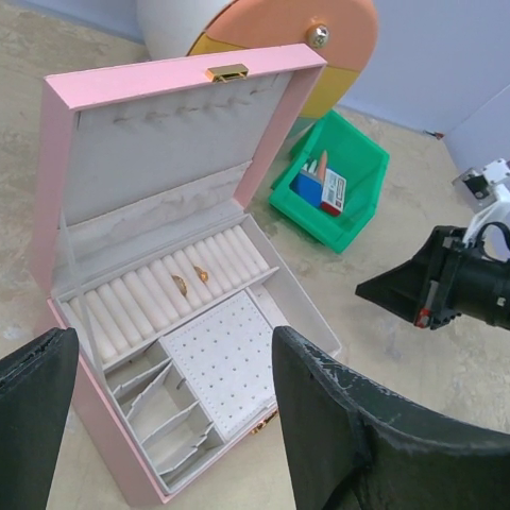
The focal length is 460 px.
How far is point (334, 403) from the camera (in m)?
0.08
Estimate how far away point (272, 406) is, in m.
0.38
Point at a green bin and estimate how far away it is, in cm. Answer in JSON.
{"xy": [357, 158], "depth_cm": 67.1}
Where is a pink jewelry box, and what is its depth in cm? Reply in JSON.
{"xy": [157, 262], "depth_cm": 41.5}
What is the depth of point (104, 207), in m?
0.34
